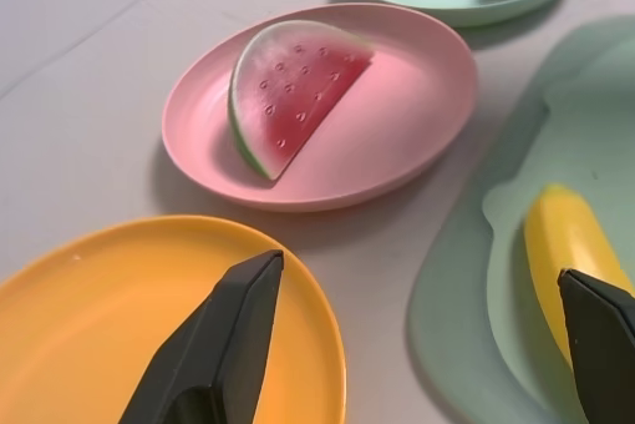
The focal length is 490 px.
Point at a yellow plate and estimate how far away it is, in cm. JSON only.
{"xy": [75, 327], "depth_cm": 25.1}
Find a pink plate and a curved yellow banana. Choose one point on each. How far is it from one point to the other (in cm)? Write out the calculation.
Pink plate: pixel (399, 117), depth ~ 31.6 cm
Curved yellow banana: pixel (564, 236), depth ~ 20.8 cm
Gap in the image plane ~ 10.3 cm
Depth gap = 31.6 - 20.8 = 10.8 cm
Straight-line distance = sqrt(gap in the image plane**2 + depth gap**2) = sqrt(10.3**2 + 10.8**2) = 14.9 cm
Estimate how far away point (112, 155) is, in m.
0.337
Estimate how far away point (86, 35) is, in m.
0.435
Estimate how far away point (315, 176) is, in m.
0.295
